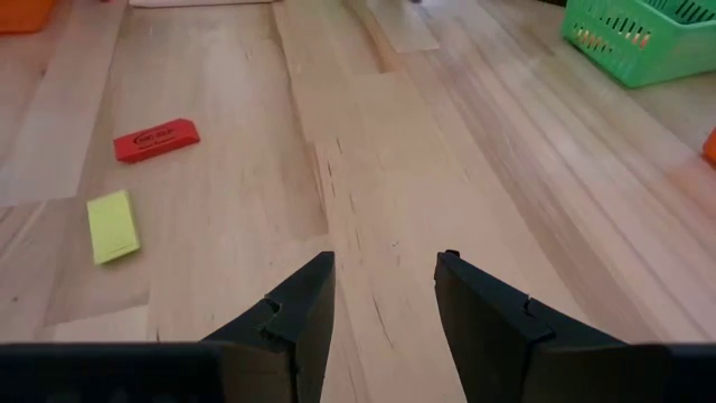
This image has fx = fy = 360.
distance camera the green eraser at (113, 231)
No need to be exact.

19 cm

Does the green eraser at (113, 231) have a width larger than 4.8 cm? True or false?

false

